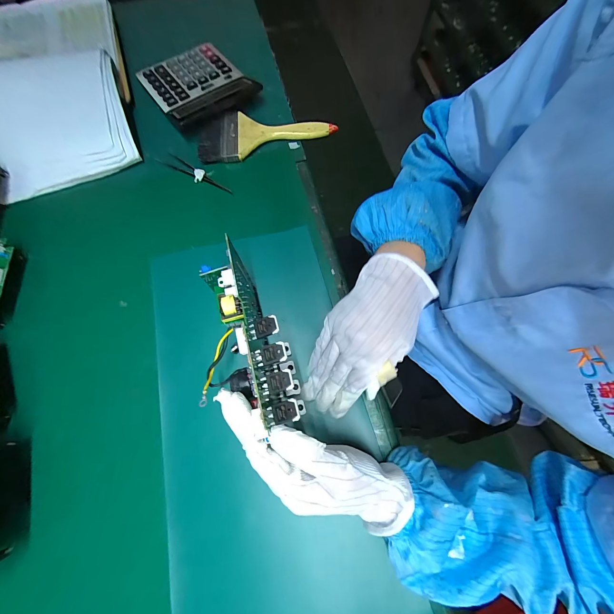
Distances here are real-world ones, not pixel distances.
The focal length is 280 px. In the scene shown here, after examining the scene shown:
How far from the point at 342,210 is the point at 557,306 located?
129.8cm

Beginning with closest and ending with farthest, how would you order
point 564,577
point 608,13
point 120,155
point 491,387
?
1. point 608,13
2. point 564,577
3. point 491,387
4. point 120,155

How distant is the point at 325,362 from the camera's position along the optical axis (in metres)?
0.294

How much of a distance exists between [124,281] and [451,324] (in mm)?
491

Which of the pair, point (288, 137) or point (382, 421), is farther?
point (288, 137)

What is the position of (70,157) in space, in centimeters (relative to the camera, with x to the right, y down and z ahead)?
(-34.2, -21.5, 40.5)

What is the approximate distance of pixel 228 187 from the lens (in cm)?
41.1

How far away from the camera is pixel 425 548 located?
215 millimetres

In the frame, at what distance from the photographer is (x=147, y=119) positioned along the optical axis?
17.83 inches

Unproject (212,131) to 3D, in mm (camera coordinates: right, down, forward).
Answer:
(-147, -275, 439)

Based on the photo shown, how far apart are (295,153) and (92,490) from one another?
53.9cm

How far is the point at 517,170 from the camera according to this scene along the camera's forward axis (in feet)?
0.673

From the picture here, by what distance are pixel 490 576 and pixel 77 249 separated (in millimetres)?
622

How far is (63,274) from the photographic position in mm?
430

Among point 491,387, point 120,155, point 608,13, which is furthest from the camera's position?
point 120,155

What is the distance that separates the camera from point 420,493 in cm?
23.6

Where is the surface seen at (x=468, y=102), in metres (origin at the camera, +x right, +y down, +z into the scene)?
(0.162, -0.205, 0.282)

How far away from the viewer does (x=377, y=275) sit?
280 millimetres

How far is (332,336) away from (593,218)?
207 mm

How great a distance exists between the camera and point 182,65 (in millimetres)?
482

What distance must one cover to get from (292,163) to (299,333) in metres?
0.268

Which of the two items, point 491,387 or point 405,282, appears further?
point 491,387

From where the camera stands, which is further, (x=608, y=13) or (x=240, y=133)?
(x=240, y=133)
